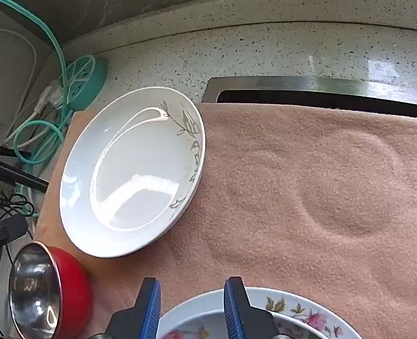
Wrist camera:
Work out how far the point at (x=352, y=39) is from the camera's viewpoint. Answer in cm.
Answer: 29.2cm.
Need the closer of the steel-lined red bowl seen at (x=46, y=300) and the countertop seen at (x=285, y=39) to the camera.
Answer: The steel-lined red bowl.
How far is it from the pink towel seen at (x=356, y=212) over to the countertop seen at (x=285, y=39) (cm)?
Answer: 23.4cm.
Work out how far the point at (x=224, y=82) is from the steel-lined red bowl seen at (x=46, y=300). Answer in cm.
Answer: 32.6cm.
How much distance separates the camera from the pink towel seen at (x=356, y=212) (cm)?
Answer: 19.5cm.
Give me the depth of the point at (x=231, y=120). Answer in cm.
Answer: 27.4cm.
Tell me the distance between the camera and the point at (x=197, y=64). Answer in cm.
Answer: 37.7cm.
